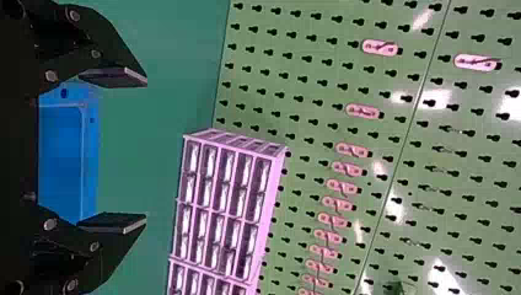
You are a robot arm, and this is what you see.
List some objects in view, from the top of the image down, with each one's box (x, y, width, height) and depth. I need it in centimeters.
1. green metal pegboard: [214, 0, 307, 295], 62.3 cm
2. pink plastic hook: [361, 39, 38, 18], 60.4 cm
3. pink plastic hook: [453, 54, 48, 17], 56.7 cm
4. pink plastic hook: [345, 103, 36, 16], 64.4 cm
5. pink plastic rack: [168, 129, 118, 166], 59.8 cm
6. pink plastic hook: [335, 143, 35, 16], 67.4 cm
7. pink plastic hook: [332, 161, 32, 16], 67.8 cm
8. pink plastic hook: [326, 179, 33, 15], 69.6 cm
9. pink plastic hook: [322, 195, 32, 16], 70.4 cm
10. pink plastic hook: [318, 213, 31, 14], 71.4 cm
11. pink plastic hook: [315, 230, 28, 15], 72.6 cm
12. pink plastic hook: [310, 245, 29, 14], 74.2 cm
13. pink plastic hook: [306, 259, 28, 15], 75.3 cm
14. pink plastic hook: [302, 274, 29, 15], 76.3 cm

